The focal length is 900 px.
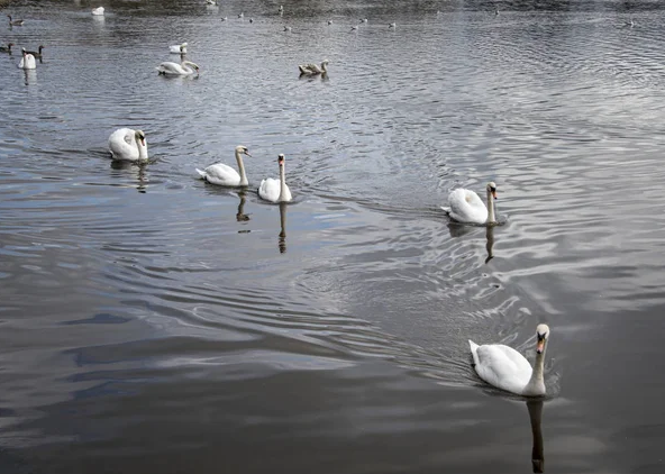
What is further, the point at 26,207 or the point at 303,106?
the point at 303,106

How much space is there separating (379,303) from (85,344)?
384 cm

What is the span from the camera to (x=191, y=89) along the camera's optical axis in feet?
101

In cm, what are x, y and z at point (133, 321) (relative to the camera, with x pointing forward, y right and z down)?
(1112, -246, 104)

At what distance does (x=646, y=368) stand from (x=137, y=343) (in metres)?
5.88

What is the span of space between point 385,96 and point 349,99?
1.15m

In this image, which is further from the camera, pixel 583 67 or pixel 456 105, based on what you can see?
pixel 583 67

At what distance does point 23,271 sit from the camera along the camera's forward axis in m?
12.8

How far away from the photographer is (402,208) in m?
16.9

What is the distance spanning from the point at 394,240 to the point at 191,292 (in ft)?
13.3

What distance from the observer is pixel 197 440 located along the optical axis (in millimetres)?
8720

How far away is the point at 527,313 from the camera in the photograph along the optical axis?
11817mm

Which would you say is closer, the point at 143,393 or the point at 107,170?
the point at 143,393

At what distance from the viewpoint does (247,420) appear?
9.10 metres

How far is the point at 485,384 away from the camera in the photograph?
32.3ft

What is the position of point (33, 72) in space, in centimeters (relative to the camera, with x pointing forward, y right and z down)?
(3298, -1093, -601)

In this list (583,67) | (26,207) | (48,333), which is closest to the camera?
(48,333)

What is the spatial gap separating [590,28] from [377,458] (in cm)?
4382

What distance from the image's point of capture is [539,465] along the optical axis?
845 centimetres

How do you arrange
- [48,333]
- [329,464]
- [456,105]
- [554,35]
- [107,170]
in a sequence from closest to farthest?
[329,464], [48,333], [107,170], [456,105], [554,35]

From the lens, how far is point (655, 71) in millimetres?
32361

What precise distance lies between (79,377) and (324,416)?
2.72 meters

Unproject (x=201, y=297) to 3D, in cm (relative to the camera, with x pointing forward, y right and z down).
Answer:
(1203, -174, 80)
